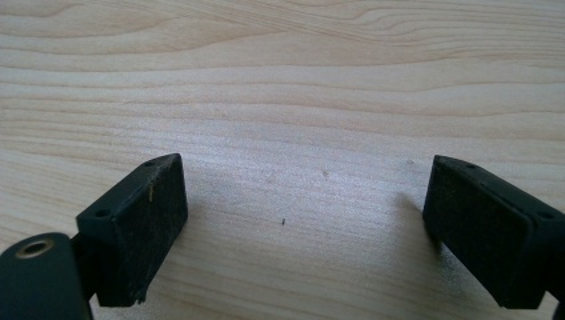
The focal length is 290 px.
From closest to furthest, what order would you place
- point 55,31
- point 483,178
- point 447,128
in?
point 483,178 → point 447,128 → point 55,31

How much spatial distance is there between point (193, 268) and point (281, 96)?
0.244 ft

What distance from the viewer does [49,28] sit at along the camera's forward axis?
14.1cm

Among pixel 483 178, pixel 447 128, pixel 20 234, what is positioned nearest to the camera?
pixel 483 178

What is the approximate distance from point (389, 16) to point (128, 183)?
146 mm

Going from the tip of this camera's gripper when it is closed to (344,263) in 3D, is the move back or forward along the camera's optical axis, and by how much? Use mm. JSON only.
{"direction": "back", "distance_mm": 20}

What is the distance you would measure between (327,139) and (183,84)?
6.6 cm

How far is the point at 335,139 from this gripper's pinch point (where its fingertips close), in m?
0.02

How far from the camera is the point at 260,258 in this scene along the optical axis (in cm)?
9.3

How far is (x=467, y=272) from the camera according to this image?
0.09m

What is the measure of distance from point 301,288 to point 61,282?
0.210 feet

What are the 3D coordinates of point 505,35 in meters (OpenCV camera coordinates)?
(0.111, -0.062, 0.143)

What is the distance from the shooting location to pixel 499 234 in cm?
6.5

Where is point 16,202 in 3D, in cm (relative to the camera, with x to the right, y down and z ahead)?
(-9.2, 1.5, 10.0)

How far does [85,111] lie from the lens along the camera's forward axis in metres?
0.12

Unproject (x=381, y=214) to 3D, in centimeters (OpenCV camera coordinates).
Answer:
(3.5, 1.9, 10.0)

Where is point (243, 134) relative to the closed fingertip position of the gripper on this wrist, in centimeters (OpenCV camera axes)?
(-2.4, -1.7, 0.2)

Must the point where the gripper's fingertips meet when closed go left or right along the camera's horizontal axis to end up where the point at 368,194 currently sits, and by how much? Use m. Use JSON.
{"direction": "right", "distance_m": 0.022}

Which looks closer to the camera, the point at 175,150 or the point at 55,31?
the point at 175,150

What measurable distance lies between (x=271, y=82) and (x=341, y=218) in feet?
0.21

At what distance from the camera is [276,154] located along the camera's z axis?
11.0cm

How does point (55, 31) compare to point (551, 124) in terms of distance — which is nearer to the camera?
point (551, 124)

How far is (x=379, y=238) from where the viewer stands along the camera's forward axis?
96 mm

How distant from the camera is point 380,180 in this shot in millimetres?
106

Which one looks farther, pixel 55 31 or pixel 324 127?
pixel 55 31

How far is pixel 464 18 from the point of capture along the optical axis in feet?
0.49
